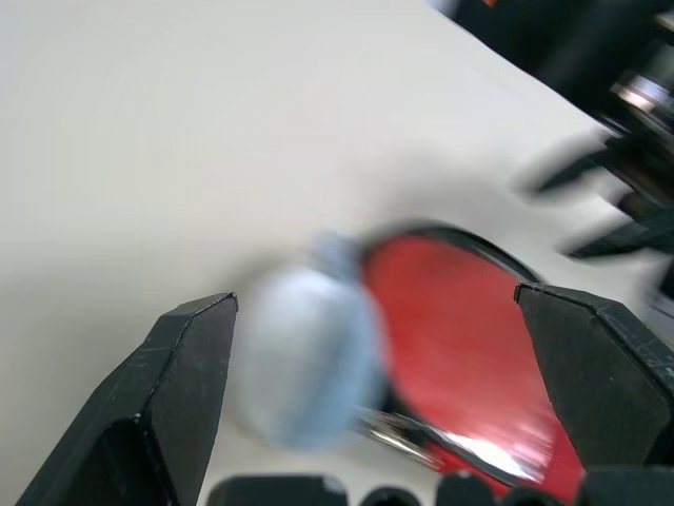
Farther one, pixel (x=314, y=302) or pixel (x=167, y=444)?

Pixel (x=314, y=302).

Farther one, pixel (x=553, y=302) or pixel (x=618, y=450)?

Pixel (x=553, y=302).

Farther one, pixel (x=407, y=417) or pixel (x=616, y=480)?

Pixel (x=407, y=417).

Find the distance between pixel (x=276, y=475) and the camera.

5.4 cm.

